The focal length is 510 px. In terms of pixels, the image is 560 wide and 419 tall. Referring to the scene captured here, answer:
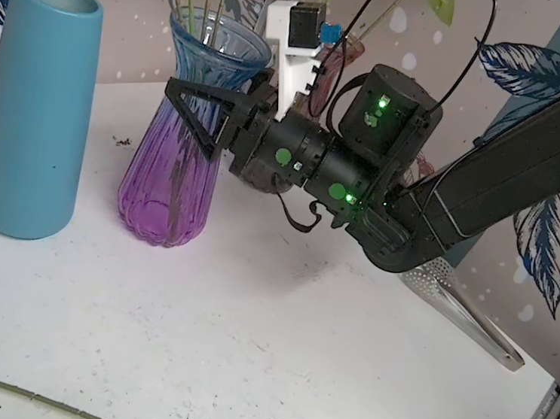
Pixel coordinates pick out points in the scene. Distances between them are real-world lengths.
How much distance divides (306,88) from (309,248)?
0.275 meters

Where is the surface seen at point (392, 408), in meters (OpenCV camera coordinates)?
(0.113, 0.196, 0.543)

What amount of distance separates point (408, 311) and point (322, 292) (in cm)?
13.0

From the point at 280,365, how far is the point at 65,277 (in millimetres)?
229

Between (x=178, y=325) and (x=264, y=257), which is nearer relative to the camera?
(x=178, y=325)

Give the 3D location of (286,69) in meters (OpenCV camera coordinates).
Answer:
(0.002, -0.111, 0.450)

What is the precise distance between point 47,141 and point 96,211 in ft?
0.471

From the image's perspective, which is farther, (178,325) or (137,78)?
(137,78)

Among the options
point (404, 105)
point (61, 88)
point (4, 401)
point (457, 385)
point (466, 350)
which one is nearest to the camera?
point (4, 401)

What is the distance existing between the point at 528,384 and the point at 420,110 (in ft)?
1.410

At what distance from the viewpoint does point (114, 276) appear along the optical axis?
1.632ft

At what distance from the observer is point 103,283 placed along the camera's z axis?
0.484 metres

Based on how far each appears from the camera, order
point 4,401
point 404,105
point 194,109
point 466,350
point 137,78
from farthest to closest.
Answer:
point 137,78, point 466,350, point 194,109, point 404,105, point 4,401

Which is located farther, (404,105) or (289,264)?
(289,264)

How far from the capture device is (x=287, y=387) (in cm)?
49.7

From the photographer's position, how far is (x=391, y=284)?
0.721 metres

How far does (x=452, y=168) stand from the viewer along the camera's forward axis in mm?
436

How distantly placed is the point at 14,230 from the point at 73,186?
0.069 metres

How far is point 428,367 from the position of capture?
2.041ft

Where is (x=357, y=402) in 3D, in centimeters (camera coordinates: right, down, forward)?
(7.6, 18.6, 52.7)

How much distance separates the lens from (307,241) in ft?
2.309

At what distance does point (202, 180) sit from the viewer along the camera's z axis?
52.9 centimetres

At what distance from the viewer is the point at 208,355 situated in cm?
47.9
